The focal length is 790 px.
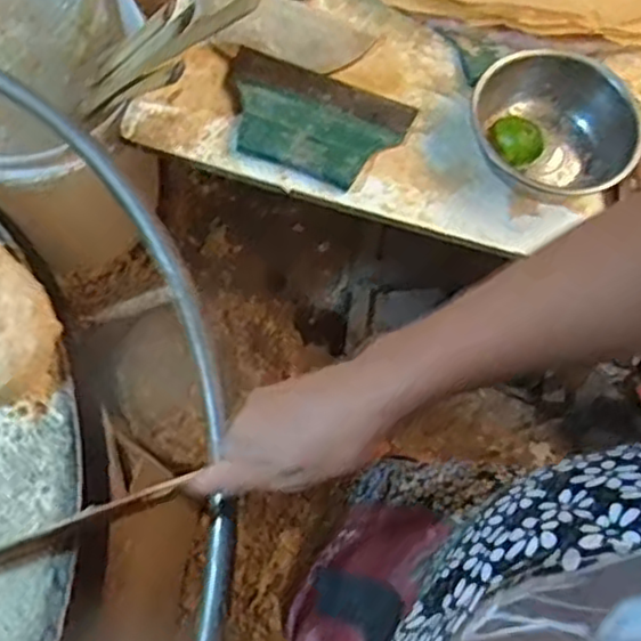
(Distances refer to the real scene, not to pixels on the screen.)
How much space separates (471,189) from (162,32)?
0.350 meters

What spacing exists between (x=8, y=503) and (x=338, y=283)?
105.0 centimetres

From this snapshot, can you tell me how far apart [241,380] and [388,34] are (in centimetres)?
54.3

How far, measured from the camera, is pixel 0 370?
18.90 inches

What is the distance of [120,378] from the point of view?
1.148 meters

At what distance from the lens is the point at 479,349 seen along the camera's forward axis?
422mm

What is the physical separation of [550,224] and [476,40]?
22.6 centimetres

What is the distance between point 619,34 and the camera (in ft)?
2.725

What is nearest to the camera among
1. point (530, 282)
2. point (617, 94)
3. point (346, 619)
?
point (530, 282)

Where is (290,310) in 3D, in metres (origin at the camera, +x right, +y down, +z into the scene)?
(-0.057, -0.019, 1.455)

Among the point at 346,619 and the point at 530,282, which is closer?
the point at 530,282

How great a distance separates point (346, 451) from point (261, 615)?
0.938m

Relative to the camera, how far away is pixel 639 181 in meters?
0.798

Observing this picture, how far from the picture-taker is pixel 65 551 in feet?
1.599

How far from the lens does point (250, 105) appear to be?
0.793 metres

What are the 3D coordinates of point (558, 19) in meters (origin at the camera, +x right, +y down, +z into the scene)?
(0.252, -0.320, 0.830)

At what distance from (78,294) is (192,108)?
0.371 meters

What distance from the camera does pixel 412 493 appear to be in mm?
686

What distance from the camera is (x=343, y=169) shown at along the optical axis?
776 millimetres

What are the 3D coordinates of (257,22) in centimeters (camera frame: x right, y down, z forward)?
(-6.8, -32.0, 82.3)

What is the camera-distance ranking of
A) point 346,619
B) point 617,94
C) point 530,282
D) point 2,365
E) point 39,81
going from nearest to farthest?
point 530,282, point 2,365, point 346,619, point 617,94, point 39,81

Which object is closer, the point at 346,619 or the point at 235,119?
the point at 346,619

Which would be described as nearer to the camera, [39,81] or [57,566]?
[57,566]
